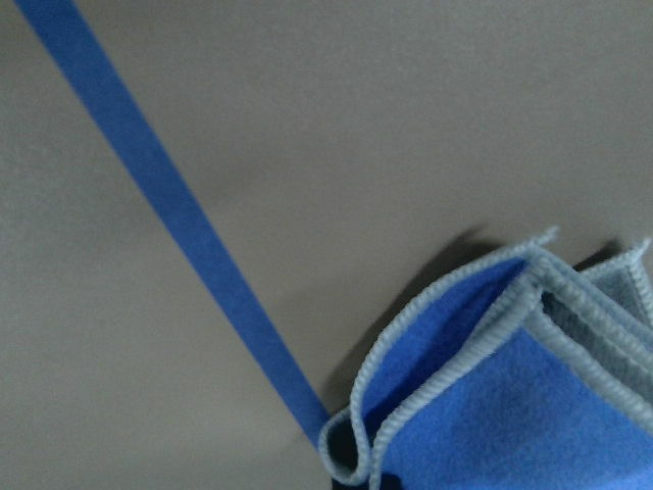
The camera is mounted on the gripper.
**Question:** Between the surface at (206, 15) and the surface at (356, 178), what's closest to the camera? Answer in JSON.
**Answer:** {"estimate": "surface at (206, 15)"}

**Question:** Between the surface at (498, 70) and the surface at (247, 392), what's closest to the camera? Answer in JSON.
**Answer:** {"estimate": "surface at (498, 70)"}

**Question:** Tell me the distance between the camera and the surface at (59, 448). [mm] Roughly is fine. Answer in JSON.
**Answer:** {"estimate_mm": 141}

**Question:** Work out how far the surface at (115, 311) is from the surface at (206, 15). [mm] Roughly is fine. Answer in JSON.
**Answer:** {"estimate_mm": 78}

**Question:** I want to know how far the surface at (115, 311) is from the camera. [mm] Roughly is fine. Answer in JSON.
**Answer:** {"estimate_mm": 126}

